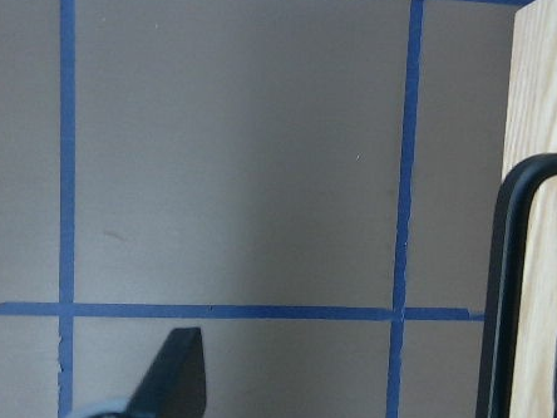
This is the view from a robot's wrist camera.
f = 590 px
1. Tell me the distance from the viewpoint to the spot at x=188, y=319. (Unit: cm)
Around 43.6 cm.
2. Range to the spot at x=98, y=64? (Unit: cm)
I'd estimate 41.7 cm.
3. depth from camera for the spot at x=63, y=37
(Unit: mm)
415 mm, roughly.
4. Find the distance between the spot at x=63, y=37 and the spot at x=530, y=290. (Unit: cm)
Approximately 34.1 cm.
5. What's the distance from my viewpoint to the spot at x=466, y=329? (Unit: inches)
Approximately 17.1 in.
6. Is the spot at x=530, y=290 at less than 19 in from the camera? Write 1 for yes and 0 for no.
1
